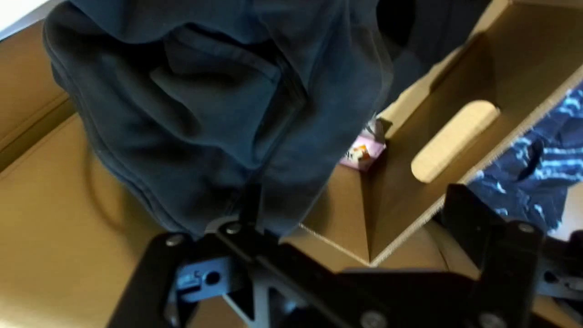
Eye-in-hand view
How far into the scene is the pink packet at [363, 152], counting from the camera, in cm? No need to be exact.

Looks like 53 cm.

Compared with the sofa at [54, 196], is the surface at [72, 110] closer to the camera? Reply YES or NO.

NO

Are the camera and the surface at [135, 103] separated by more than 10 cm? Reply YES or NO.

YES

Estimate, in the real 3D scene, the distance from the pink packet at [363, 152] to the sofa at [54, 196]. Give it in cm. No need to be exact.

My estimate is 40 cm.

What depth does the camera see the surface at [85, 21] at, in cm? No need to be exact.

Roughly 23 cm from the viewpoint.

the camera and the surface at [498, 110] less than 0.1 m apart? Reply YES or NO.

NO

